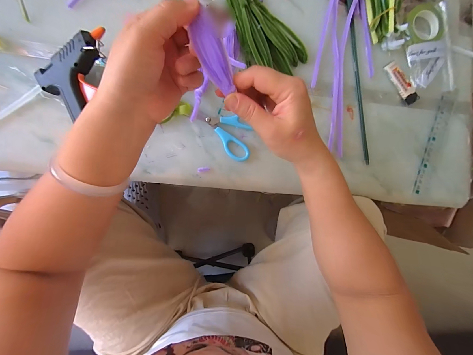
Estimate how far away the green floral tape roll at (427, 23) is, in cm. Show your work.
Opposite edges: (425, 2), (425, 41)
Physical size ≈ 6.6 cm
Size in the image = 41 − 2 = 39 px
Focal length ≈ 210 px
Depth = focal length × physical size ÷ size in the image = 210 × 6.6 ÷ 39 = 35.5 cm
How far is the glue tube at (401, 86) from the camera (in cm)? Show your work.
Opposite edges: (389, 62), (413, 103)
Physical size ≈ 7.9 cm
Size in the image = √((413 − 389)² + (103 − 62)²) = 48 px
Depth = focal length × physical size ÷ size in the image = 210 × 7.9 ÷ 48 = 34.6 cm
